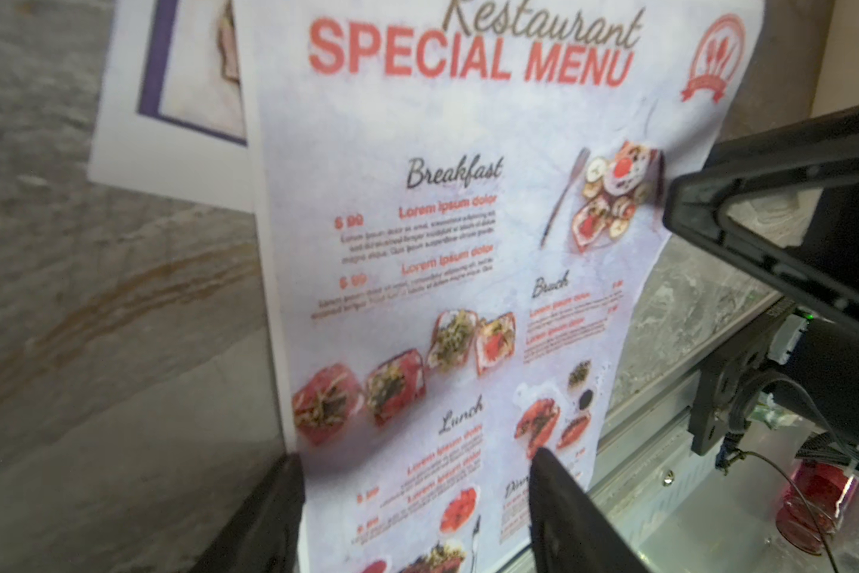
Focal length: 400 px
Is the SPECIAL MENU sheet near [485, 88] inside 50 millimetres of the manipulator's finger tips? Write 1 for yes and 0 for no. 0
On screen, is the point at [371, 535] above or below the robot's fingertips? below
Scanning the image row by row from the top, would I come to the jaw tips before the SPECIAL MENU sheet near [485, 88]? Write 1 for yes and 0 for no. 0
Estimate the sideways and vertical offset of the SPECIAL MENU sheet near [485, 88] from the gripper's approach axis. right: 16 millimetres and up: 76 millimetres
